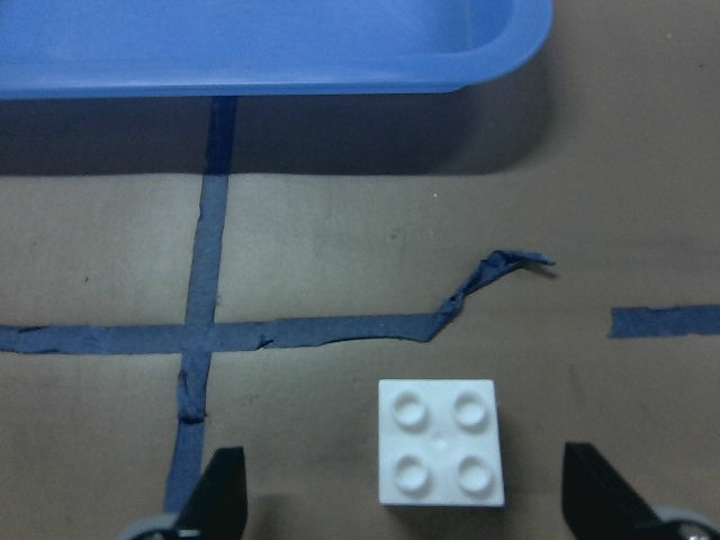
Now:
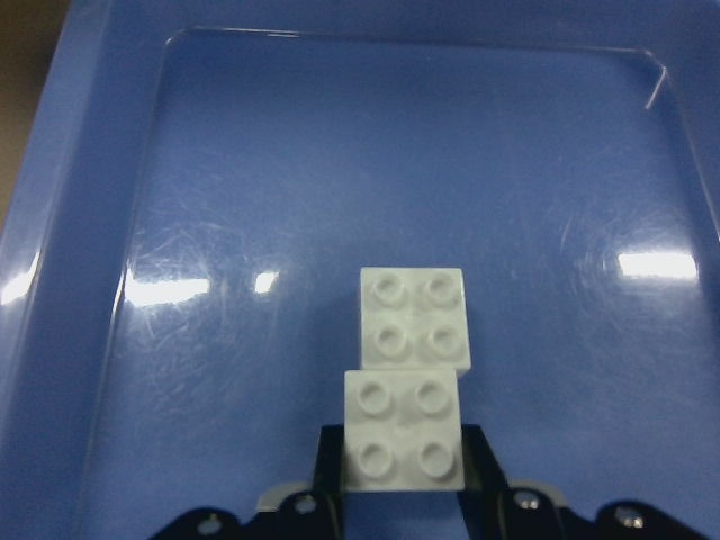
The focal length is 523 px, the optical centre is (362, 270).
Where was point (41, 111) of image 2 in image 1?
out of view
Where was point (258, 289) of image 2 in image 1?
out of view
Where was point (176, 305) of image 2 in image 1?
out of view
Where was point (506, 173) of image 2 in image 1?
out of view
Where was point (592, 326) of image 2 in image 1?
out of view
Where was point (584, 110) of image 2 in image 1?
out of view
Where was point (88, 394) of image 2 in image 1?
out of view
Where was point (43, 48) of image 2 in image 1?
out of view
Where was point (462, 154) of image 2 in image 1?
out of view
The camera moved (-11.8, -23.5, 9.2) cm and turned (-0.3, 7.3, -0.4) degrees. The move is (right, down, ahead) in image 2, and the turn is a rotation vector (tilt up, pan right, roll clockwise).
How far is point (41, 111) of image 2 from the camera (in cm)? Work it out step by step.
Same point in image 1: out of view, so can't triangulate
Depth by eye ≈ 16.6 cm
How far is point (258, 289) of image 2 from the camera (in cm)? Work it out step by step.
Same point in image 1: out of view, so can't triangulate
Depth by eye ≈ 17.8 cm
